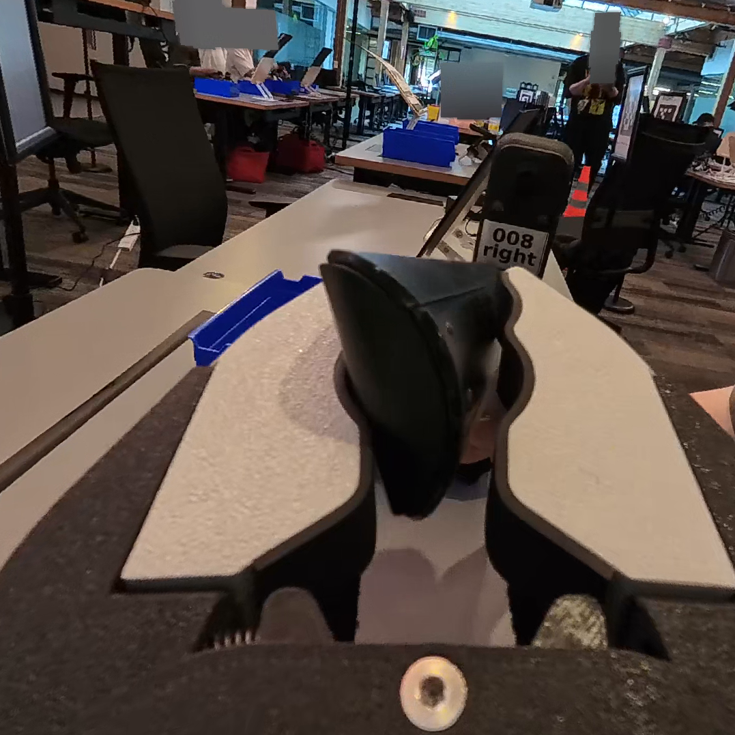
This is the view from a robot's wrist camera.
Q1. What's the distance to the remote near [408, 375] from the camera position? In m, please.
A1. Around 0.09 m.

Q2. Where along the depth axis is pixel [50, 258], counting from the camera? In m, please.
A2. Roughly 2.84 m.

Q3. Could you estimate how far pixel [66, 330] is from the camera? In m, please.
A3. Approximately 0.72 m.

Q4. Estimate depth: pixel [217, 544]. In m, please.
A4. Depth: 0.07 m.

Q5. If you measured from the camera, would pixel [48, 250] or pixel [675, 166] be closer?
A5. Should be pixel [675, 166].

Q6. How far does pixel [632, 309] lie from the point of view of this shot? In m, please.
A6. Maybe 3.03 m.

